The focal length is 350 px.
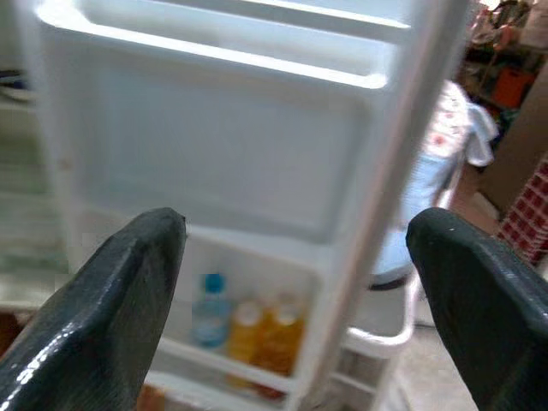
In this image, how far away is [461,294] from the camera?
0.249 feet

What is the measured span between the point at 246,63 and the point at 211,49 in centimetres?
3.5

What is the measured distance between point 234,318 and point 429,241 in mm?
497

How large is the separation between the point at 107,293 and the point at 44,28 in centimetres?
37.2

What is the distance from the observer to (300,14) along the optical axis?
279 mm

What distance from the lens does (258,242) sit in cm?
43.3

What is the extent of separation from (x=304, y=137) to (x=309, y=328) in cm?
26.8

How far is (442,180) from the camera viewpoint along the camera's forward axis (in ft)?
2.573

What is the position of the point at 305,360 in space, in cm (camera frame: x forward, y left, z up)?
(49.1, -4.8, -22.6)

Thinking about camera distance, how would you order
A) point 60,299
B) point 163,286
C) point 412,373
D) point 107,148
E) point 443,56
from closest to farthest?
1. point 60,299
2. point 163,286
3. point 443,56
4. point 107,148
5. point 412,373

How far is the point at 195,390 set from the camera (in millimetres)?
592

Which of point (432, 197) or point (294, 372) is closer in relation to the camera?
point (294, 372)

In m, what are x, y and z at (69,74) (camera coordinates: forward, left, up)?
(0.367, 0.215, 0.136)

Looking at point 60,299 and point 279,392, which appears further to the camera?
point 279,392

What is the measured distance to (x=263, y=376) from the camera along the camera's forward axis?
52.9 centimetres

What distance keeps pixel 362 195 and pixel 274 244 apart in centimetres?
13.3

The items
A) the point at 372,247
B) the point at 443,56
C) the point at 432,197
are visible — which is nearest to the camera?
the point at 443,56

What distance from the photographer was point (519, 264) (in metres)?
0.067

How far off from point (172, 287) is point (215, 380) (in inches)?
22.47

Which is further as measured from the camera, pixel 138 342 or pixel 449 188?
pixel 449 188

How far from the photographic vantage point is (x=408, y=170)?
0.320 metres

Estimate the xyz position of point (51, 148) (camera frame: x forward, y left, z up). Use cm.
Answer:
(39.7, 25.4, 6.2)

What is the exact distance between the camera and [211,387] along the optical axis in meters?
0.589
